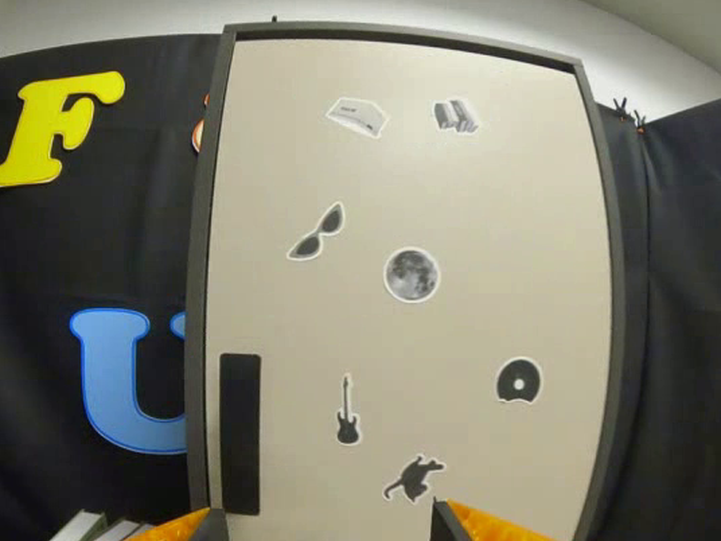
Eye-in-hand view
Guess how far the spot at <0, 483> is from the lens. 59.7 cm
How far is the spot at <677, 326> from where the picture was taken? 94.8 cm
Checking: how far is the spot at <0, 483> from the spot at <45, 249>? 59.8 cm
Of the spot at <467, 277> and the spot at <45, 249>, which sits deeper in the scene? the spot at <45, 249>
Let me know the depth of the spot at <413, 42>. 37.0 cm
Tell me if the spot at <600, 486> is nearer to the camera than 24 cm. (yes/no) no
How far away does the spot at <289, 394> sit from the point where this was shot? 31.0 cm
